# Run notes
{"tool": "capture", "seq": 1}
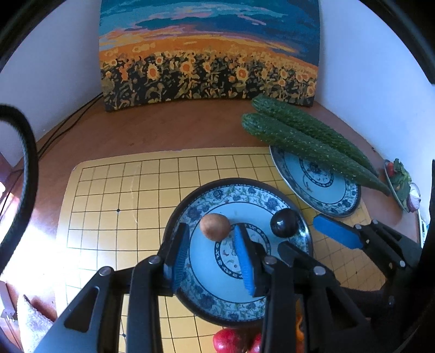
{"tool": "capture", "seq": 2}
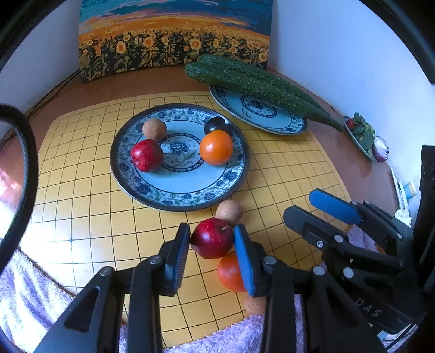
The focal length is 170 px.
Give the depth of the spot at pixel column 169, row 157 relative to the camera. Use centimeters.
16.8 centimetres
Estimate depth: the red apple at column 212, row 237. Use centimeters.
11.0 centimetres
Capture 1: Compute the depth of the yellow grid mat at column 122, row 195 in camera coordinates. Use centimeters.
17.1 centimetres
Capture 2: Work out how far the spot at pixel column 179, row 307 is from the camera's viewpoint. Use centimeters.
10.5 centimetres
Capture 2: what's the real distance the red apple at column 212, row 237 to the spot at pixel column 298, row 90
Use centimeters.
28.6 centimetres
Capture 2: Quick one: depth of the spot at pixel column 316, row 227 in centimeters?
9.6 centimetres
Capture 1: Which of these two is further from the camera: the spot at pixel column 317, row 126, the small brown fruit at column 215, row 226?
the spot at pixel column 317, row 126
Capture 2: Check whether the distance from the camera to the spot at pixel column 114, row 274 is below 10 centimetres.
yes
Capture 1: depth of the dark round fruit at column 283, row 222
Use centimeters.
14.4 centimetres
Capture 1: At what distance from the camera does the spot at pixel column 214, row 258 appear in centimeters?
14.3 centimetres
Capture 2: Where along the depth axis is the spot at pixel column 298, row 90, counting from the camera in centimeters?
23.2 centimetres
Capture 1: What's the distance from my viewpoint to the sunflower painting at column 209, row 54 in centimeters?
23.9 centimetres
